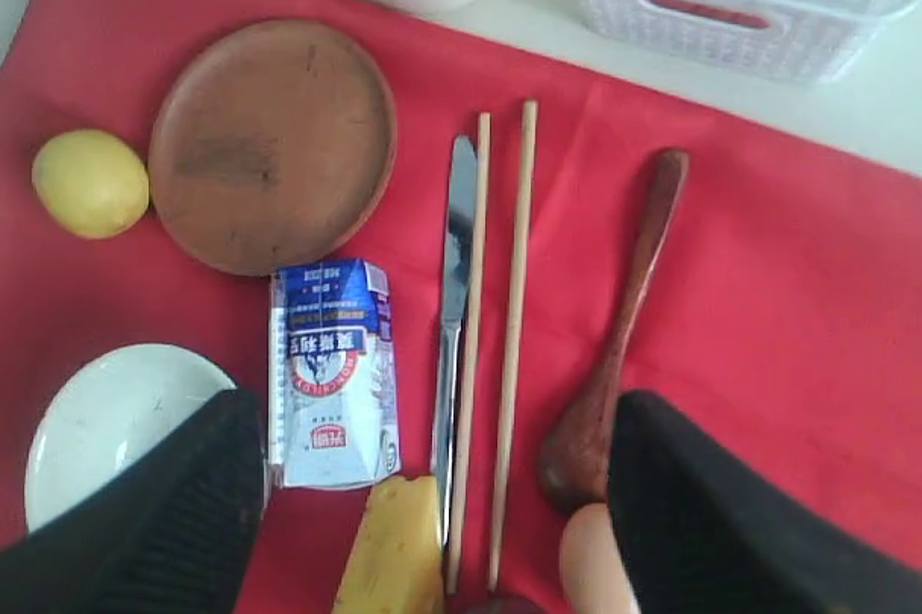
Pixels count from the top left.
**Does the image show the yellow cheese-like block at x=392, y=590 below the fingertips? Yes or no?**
yes

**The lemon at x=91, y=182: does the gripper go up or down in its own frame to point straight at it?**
down

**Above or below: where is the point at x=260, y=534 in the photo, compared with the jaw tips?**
below

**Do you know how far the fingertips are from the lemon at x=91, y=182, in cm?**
approx. 34.2 cm

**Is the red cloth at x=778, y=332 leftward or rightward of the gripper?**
right

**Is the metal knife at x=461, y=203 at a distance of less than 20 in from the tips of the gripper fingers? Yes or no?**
yes

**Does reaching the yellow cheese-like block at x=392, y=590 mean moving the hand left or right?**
left

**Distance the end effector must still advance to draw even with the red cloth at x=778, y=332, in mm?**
approx. 195 mm

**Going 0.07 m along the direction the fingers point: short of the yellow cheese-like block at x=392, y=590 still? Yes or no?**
yes

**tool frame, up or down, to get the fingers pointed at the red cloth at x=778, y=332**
down

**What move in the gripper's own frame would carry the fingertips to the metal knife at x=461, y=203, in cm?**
right: 1.6 cm, then down: 4.5 cm, then forward: 26.7 cm

